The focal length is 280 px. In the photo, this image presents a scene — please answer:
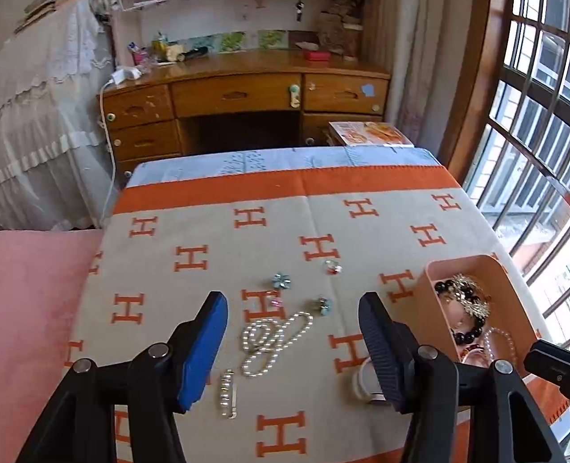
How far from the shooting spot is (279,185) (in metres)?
0.464

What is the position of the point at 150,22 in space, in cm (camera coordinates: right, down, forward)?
(-72.1, -110.7, 101.1)

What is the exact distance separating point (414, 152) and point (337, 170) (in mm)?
217

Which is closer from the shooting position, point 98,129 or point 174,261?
point 174,261

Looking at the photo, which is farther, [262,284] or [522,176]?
[522,176]

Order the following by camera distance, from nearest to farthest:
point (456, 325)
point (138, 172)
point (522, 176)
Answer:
point (456, 325) → point (138, 172) → point (522, 176)

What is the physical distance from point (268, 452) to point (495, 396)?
0.745ft

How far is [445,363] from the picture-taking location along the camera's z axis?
66 mm

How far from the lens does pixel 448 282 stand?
30.4 centimetres

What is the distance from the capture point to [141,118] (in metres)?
0.925

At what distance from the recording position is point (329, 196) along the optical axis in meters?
0.445

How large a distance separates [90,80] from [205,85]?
59.4 cm

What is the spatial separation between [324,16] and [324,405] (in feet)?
4.851

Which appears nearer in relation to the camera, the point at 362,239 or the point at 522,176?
the point at 362,239

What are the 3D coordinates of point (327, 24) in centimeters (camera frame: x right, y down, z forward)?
(20.2, -100.1, 104.2)

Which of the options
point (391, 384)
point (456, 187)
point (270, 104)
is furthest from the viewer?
point (270, 104)

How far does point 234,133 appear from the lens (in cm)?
114.7

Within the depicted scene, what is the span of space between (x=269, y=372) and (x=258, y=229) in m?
0.204

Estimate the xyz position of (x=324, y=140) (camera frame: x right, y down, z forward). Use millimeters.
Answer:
(160, -370, 1069)

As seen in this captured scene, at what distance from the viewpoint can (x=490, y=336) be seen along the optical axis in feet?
0.842

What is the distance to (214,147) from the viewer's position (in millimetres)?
1222

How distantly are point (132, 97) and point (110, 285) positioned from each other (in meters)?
0.877

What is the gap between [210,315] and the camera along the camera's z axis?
10.0cm
